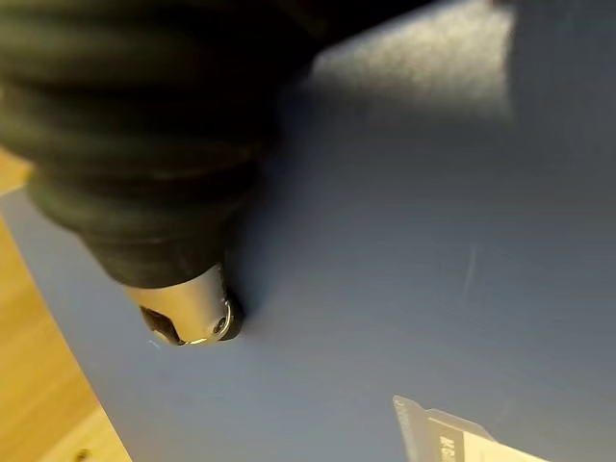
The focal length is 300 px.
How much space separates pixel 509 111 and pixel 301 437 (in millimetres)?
147

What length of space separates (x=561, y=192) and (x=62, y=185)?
11.8cm

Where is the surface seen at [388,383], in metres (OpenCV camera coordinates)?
(0.032, 0.047, 0.103)

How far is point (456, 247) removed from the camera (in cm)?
7.6

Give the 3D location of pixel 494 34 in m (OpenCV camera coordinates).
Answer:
(0.039, -0.041, 0.058)

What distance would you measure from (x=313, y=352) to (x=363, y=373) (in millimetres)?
19

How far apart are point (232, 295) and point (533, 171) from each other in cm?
9.6

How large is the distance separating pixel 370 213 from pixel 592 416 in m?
0.081

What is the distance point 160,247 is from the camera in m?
0.086

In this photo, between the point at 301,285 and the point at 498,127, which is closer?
the point at 498,127

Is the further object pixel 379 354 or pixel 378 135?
pixel 379 354

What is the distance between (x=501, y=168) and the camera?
2.64 inches

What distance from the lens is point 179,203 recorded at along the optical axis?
8.0 cm

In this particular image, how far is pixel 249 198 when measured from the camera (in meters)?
0.089

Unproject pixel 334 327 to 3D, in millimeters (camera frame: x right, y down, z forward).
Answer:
(14, 27, 100)

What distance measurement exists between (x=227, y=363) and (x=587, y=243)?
130 mm

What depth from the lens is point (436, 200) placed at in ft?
0.240

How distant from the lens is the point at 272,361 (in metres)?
0.123

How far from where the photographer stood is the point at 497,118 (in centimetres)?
6.4

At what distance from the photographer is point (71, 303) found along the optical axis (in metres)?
0.173
